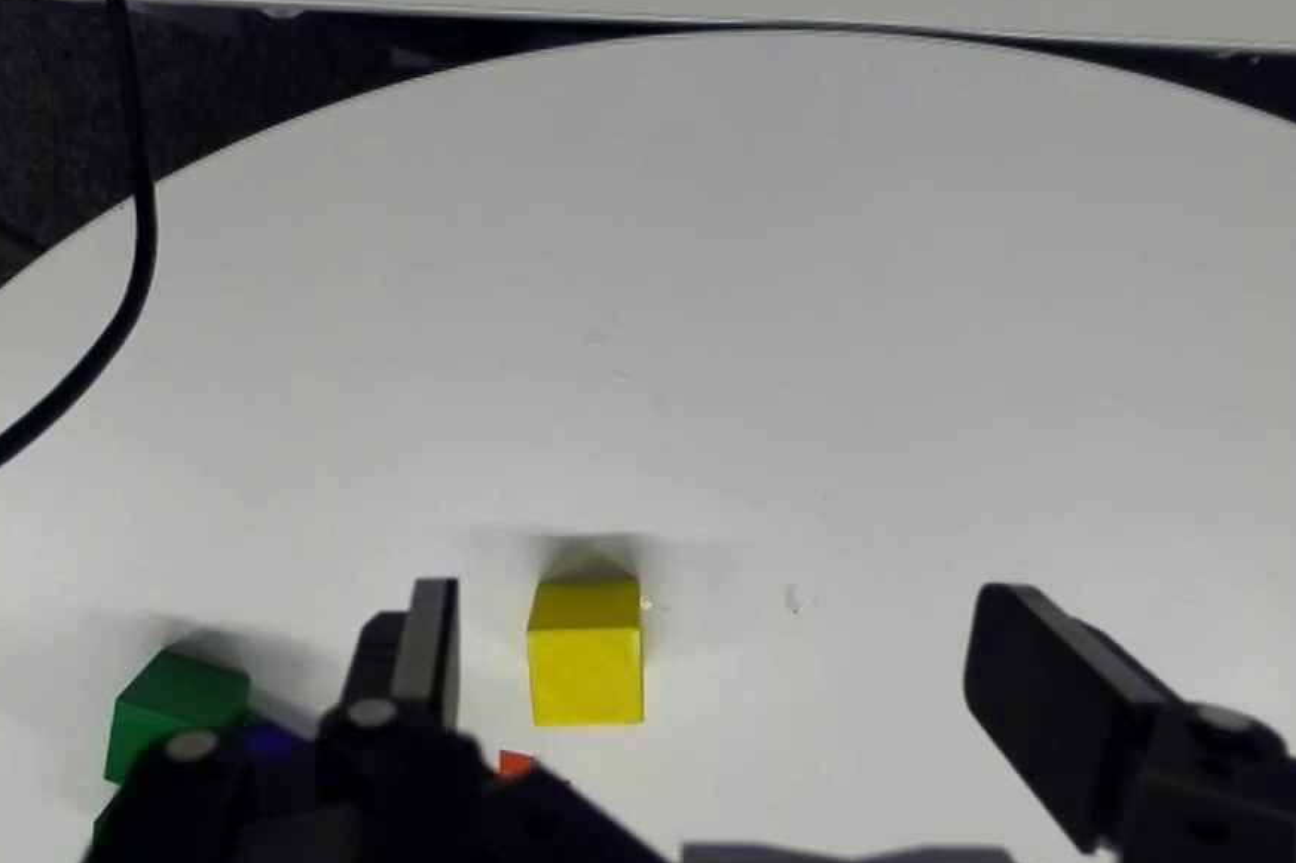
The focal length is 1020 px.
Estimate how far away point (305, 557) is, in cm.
50.2
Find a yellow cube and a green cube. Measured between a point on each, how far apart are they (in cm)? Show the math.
Yellow cube: pixel (584, 617), depth ≈ 45.2 cm
Green cube: pixel (182, 695), depth ≈ 49.9 cm
Difference across the image ≈ 19.9 cm
Depth difference = 49.9 - 45.2 = 4.7 cm
Distance = √(difference across the image² + depth difference²) = √(19.9² + 4.7²) = 20.4 cm
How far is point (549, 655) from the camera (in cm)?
44.7
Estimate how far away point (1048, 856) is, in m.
0.508
